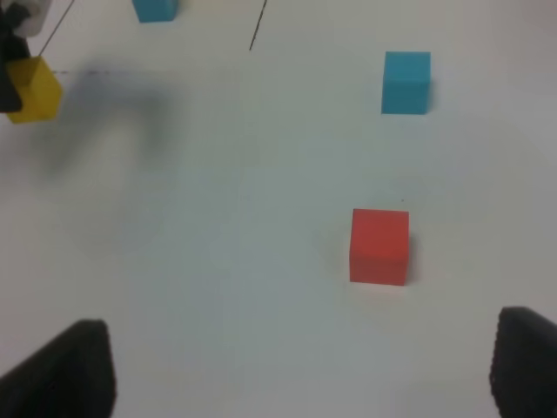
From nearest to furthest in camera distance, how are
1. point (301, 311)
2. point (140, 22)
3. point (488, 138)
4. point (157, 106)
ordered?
1. point (301, 311)
2. point (488, 138)
3. point (157, 106)
4. point (140, 22)

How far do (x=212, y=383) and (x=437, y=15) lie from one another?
1.530 ft

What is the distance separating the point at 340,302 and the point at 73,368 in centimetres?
30.4

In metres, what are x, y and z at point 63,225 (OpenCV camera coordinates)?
(-0.185, 0.013, 0.457)

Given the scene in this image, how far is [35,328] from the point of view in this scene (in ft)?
1.304

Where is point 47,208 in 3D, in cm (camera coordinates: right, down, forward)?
(-20.5, -0.1, 47.0)

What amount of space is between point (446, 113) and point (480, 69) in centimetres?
7.6

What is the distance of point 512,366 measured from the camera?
0.111 m

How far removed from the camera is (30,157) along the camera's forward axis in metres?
0.512

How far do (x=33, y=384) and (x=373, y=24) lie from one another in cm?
57.9

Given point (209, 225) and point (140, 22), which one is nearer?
point (209, 225)

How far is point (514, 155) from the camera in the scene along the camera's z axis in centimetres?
46.2

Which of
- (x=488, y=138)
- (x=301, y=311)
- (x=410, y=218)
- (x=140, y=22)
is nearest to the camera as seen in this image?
(x=301, y=311)

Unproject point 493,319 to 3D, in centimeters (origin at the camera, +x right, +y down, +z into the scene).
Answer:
(14.9, 7.6, 37.3)

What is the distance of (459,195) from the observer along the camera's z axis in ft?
1.446

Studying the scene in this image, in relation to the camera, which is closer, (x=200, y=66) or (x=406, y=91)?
(x=406, y=91)

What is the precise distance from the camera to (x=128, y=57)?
59.8 cm

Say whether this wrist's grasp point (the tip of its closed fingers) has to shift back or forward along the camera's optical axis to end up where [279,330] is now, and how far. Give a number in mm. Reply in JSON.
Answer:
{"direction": "forward", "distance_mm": 260}

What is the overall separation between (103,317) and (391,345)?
0.211m

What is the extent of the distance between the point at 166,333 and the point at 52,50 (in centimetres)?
40.0

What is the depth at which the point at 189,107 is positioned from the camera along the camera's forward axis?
0.539 metres

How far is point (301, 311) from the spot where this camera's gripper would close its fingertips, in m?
0.272

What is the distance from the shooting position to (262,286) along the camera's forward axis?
404 mm

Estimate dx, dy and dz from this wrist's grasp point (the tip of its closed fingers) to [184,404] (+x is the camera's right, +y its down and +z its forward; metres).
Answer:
(-0.066, 0.099, 0.233)

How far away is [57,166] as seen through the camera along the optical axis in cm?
50.2

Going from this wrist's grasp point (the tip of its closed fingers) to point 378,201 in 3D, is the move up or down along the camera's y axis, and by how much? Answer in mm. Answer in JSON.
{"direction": "up", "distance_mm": 37}

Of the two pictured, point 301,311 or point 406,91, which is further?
point 406,91
